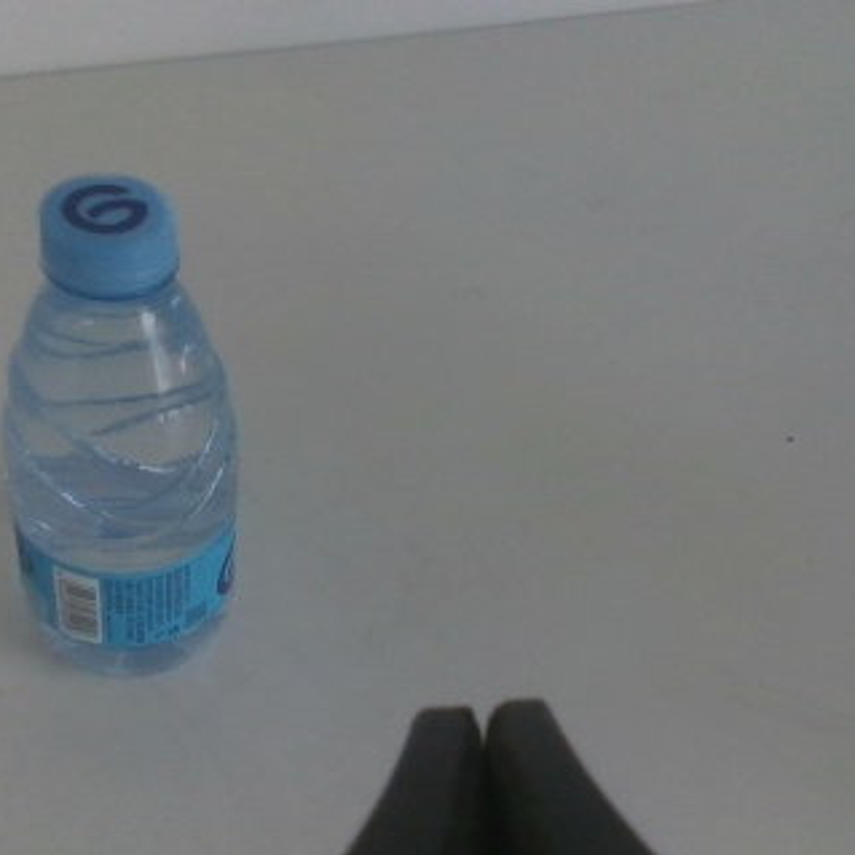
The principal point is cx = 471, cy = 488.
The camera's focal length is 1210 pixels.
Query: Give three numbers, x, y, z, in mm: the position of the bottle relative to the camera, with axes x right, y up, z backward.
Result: (-92, 16, -316)
